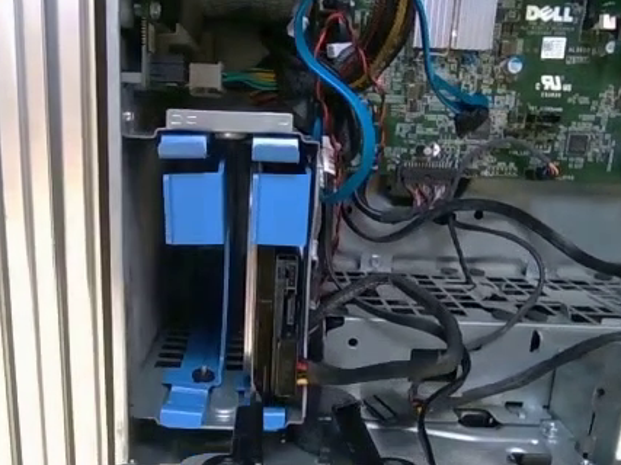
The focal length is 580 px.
(1) How far is the motherboard @ (570, 57) from me, looking through this camera?
Solution: About 347 millimetres from the camera.
(2) So how far is the disk @ (279, 317) from the surface at (615, 459)?
Solution: Somewhere around 145 millimetres.
(3) Is the disk @ (279, 317) more than 500 millimetres from where the picture was taken? Answer yes or no.
Solution: No
